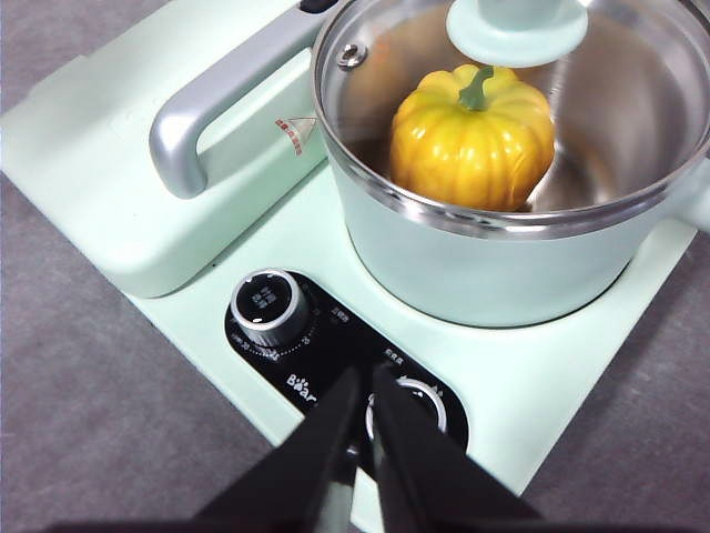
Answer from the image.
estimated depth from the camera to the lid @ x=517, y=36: 0.180 m
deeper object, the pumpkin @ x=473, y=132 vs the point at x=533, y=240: The pumpkin @ x=473, y=132
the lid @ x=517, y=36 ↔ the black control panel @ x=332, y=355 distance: 0.155 m
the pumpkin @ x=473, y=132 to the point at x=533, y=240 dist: 0.076 m
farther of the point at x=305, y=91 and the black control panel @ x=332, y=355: The point at x=305, y=91
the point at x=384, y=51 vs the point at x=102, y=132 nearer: The point at x=384, y=51
